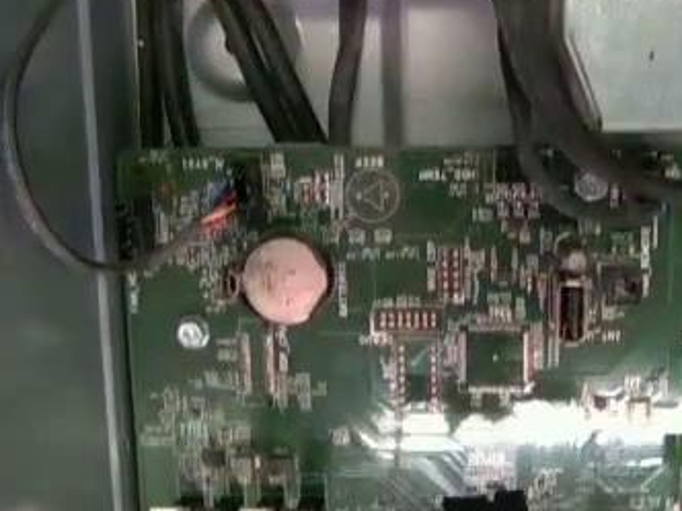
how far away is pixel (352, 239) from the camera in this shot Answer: ~19.3 cm.
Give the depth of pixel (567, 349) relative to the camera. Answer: ~19.1 cm.
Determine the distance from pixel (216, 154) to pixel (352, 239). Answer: ~3.7 cm.
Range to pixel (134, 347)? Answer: ~20.6 cm.
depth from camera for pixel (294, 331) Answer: ~20.0 cm.
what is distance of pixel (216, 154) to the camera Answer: ~19.3 cm.
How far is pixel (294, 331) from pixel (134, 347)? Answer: ~3.9 cm.
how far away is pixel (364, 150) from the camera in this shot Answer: ~18.8 cm.
